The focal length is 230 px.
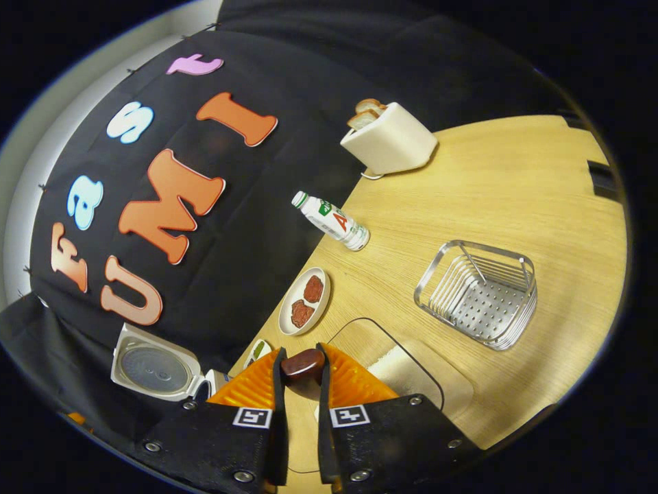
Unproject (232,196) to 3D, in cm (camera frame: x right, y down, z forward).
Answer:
(-31.0, -19.0, 65.6)

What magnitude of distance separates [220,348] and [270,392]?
36.03 inches

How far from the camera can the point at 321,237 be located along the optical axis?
0.795m

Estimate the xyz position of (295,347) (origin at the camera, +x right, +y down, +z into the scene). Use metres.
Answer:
(-0.070, 0.256, 0.445)

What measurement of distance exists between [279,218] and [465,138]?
0.618 m

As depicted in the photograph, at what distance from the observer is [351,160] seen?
2.528 ft

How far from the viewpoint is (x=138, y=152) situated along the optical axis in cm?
48.7

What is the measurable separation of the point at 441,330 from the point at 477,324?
0.052 m

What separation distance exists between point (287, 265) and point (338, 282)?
34.2 cm

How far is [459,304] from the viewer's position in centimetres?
20.8

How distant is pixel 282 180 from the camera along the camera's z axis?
70.1cm

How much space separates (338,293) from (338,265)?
0.093 metres

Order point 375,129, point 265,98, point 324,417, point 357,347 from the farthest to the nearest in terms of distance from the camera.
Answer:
point 265,98, point 375,129, point 357,347, point 324,417

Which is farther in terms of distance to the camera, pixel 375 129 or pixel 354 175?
pixel 354 175

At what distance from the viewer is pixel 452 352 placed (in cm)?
18.5

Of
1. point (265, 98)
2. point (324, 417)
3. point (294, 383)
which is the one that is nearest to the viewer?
point (324, 417)

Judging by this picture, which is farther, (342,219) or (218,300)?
(218,300)

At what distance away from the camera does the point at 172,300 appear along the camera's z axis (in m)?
0.649

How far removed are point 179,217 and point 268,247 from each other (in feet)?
1.093

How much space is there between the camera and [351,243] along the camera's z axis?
0.467 m

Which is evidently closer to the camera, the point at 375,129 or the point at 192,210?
the point at 375,129

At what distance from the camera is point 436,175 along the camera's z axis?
1.271 ft

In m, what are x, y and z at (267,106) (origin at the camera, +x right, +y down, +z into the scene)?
(-0.198, -0.577, 0.621)
